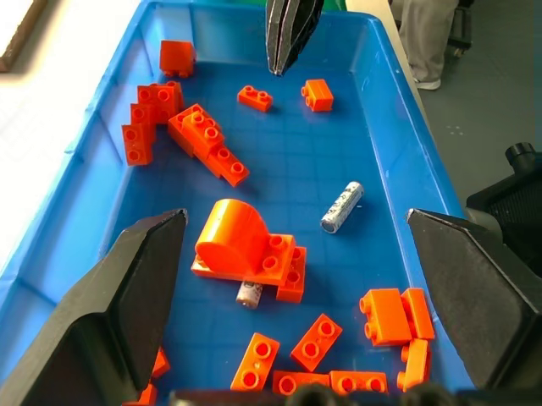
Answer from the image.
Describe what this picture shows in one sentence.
Dark gripper fingers reach over a blue plastic bin holding scattered orange toy building bricks and a couple of small, worn cylindrical objects.

dist the arched brick seen at (246,246) to the spot at pixel (160,369)?
roughly 0.074 m

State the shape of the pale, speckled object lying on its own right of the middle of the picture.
It is a short cylinder.

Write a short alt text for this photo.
Robot gripper above a blue bin of orange toy bricks.

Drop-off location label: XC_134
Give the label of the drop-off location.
XC_134

